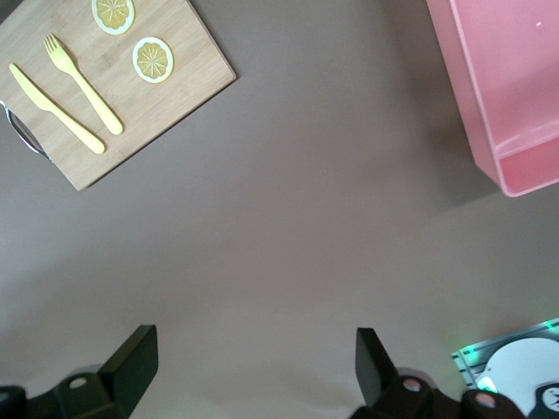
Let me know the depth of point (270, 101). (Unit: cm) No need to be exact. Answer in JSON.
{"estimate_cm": 49}
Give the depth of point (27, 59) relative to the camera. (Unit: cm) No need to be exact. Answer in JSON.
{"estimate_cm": 49}
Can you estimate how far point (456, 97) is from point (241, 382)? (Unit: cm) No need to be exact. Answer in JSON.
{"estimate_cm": 66}
